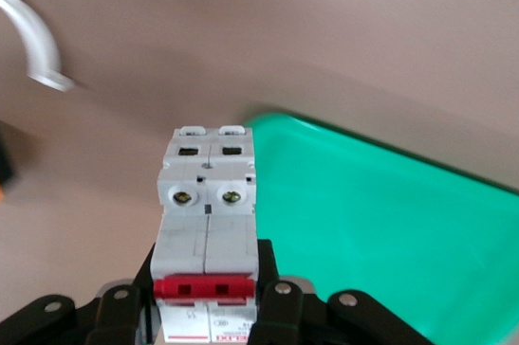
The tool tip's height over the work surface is 19.1 cm.
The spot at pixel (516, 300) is 2.3 cm above the work surface.
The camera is 31.5 cm above the work surface.
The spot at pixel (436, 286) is 0.0 cm above the work surface.
